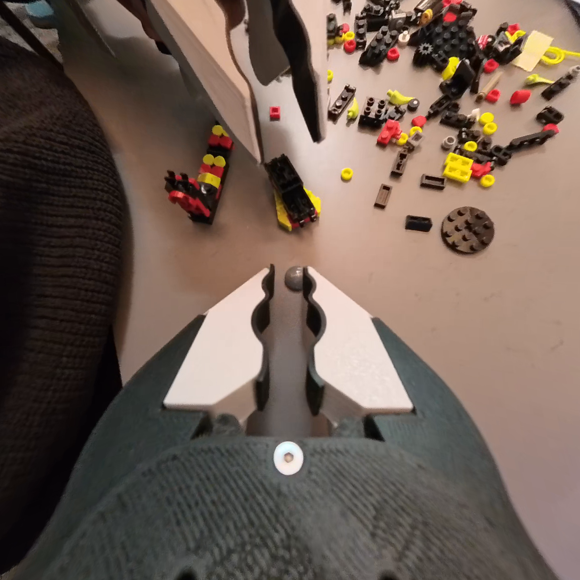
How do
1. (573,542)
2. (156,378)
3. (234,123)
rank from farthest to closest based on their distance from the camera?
(573,542) > (234,123) > (156,378)

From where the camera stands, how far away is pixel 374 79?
0.187m

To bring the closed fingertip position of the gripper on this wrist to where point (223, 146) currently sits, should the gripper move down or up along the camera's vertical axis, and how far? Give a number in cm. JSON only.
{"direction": "up", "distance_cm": 8.9}

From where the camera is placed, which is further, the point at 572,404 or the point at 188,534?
the point at 572,404

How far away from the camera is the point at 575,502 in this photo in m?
0.134

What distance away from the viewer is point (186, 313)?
0.547 ft

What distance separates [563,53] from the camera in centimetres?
17.5

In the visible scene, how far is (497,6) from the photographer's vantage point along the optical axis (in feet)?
0.624

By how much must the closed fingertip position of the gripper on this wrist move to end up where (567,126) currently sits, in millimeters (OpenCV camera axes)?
(194, -100, 18)

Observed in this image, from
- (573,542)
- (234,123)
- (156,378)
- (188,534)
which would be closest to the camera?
(188,534)

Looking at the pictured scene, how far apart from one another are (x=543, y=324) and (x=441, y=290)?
62 mm

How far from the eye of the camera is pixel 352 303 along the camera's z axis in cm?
10.1

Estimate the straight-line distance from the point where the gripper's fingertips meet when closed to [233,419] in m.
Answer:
0.105

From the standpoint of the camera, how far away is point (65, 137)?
14.8 centimetres

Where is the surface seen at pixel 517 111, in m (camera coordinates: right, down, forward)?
(0.163, -0.128, 0.175)

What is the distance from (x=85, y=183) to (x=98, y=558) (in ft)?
0.599

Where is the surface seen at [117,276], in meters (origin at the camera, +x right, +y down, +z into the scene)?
(-0.115, -0.009, 0.162)

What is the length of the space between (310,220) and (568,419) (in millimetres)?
191

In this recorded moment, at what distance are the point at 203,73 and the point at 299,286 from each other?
11.5 cm

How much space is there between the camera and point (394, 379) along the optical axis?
7.0cm

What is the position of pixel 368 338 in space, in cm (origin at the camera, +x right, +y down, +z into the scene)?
(2.7, 1.7, 8.4)

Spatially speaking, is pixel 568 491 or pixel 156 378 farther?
pixel 568 491

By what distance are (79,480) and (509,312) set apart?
0.688 ft

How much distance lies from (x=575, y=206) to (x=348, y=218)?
14.8cm

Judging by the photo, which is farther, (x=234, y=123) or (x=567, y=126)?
(x=567, y=126)

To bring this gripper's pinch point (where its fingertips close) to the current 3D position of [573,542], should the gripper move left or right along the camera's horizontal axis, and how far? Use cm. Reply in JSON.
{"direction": "right", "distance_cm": 15.2}

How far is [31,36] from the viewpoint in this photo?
0.522 meters
